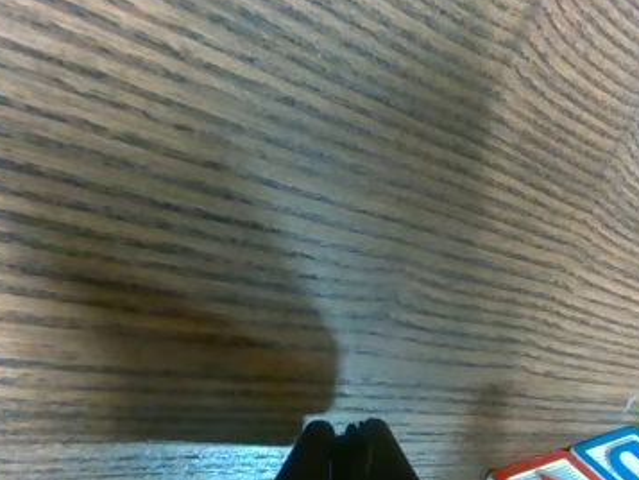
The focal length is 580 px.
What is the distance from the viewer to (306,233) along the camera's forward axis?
0.274 feet

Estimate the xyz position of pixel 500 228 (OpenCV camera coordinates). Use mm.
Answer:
(32, -2, 102)

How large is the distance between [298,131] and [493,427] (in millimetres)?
88

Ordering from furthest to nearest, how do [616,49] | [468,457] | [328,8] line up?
[468,457] → [616,49] → [328,8]

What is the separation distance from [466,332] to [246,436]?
4.5cm

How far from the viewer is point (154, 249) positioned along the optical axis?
0.074 meters

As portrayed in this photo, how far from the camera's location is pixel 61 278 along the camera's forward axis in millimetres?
70

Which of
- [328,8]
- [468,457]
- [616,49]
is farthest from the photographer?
[468,457]

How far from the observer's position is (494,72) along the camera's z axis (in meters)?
0.087

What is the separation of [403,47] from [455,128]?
0.054 ft

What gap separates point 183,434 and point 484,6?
3.02 inches

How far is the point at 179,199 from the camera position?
7.3cm

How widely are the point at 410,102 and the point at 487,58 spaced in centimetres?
1.4

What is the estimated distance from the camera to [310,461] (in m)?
0.076

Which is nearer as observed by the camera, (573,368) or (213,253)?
(213,253)

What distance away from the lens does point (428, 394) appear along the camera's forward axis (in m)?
0.113

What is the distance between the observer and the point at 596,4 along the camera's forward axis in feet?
0.297

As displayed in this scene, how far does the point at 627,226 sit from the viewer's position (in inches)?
4.75

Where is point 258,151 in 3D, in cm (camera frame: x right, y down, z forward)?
(-0.8, -1.1, 7.5)

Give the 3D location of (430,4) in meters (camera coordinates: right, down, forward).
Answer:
(0.015, -0.031, 0.077)

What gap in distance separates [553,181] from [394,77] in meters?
0.042

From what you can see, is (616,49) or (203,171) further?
(616,49)
